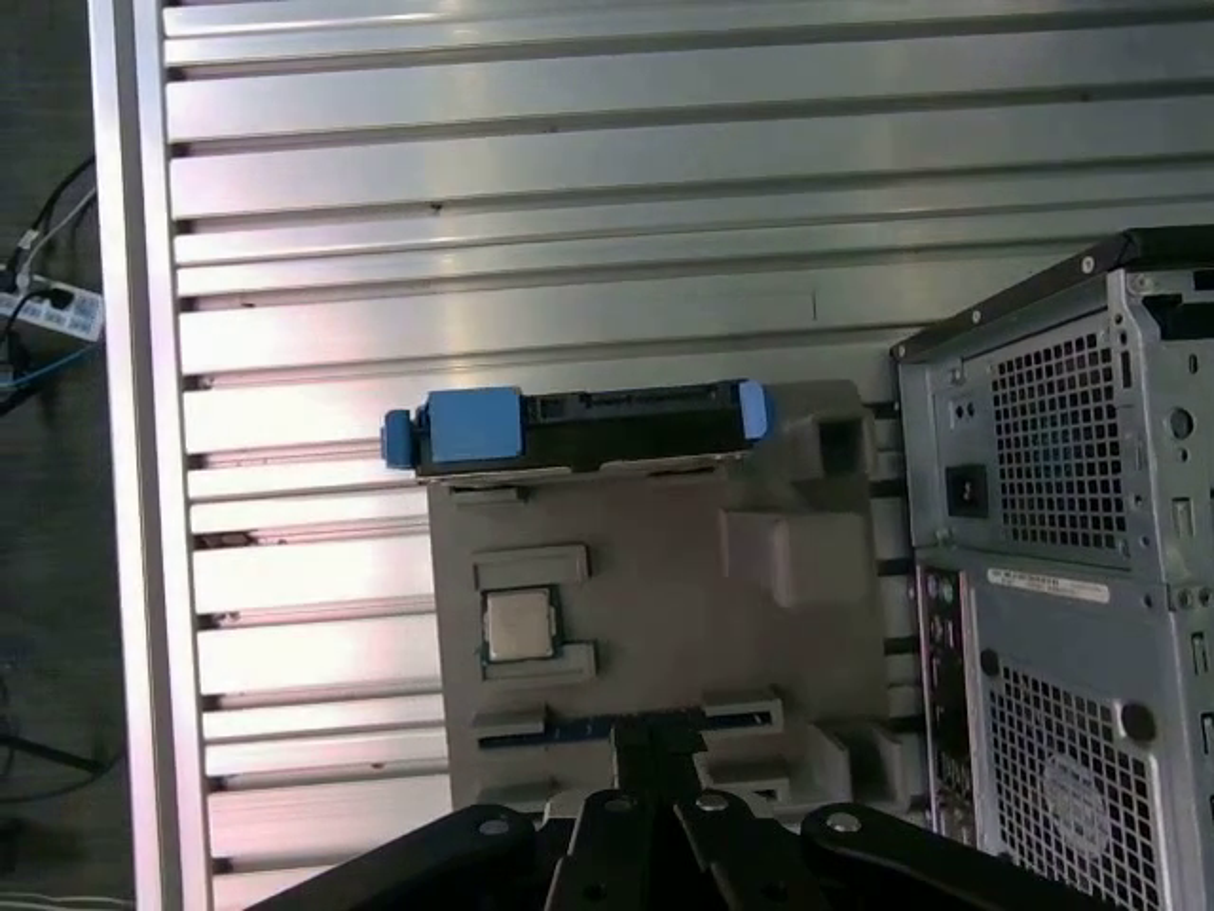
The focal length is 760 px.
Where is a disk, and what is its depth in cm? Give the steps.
Location: (588, 427)
Endpoints: (381, 434), (768, 423)
Size in pixels = √((768 − 381)² + (434 − 423)²) = 387 px
Physical size ≈ 11.0 cm
Depth = focal length × physical size / size in pixels = 760 × 11.0 / 387 = 21.6 cm
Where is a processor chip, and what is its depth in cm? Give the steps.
Location: (516, 623)
Endpoints: (484, 625), (556, 625)
Size in pixels = 556 − 484 = 72 px
Physical size ≈ 3.4 cm
Depth = focal length × physical size / size in pixels = 760 × 3.4 / 72 = 35.9 cm
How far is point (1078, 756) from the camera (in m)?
0.25
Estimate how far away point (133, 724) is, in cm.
36.7
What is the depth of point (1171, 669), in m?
0.21
